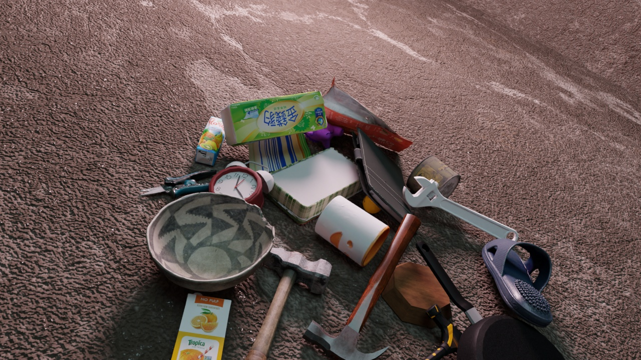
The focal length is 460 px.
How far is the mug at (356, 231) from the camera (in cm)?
80.0
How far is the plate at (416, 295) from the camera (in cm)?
77.3
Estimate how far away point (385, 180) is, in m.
0.919
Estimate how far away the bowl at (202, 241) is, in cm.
68.0
